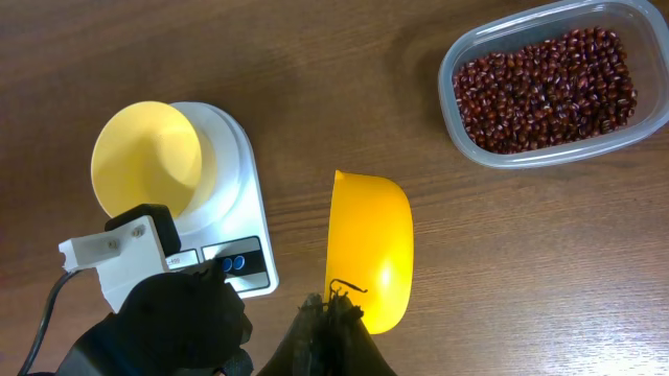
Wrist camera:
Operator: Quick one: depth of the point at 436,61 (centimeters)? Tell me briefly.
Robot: Close to 35.1 centimeters.
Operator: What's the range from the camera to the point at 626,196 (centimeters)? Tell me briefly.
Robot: Around 30.5 centimeters.
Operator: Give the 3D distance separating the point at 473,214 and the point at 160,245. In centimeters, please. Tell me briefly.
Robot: approx 27.6 centimeters
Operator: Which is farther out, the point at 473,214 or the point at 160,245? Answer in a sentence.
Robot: The point at 473,214, it's more distant.
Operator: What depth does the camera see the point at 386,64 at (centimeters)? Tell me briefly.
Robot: Approximately 36.1 centimeters.
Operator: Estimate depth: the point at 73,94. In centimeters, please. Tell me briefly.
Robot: Estimated at 44.3 centimeters.
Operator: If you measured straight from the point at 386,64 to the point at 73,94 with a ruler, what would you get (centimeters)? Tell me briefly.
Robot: About 40.7 centimeters.
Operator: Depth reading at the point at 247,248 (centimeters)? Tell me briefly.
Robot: Depth: 35.3 centimeters.
